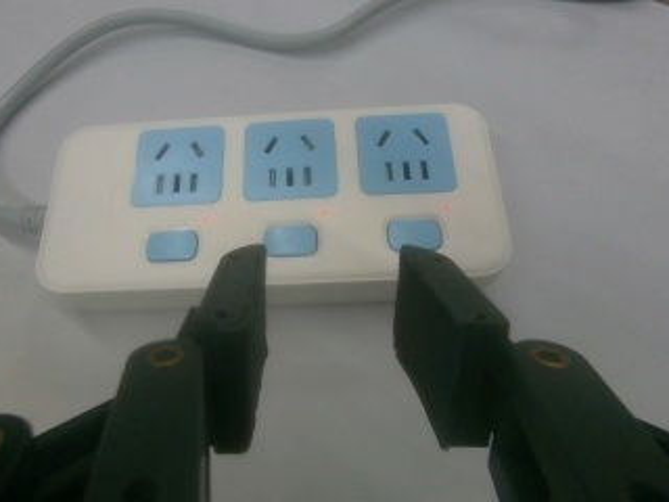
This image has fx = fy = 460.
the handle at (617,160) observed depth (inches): Can't see any handle.
white power strip position in the image: (266,199)
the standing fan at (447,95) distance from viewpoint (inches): Can't see any standing fan.
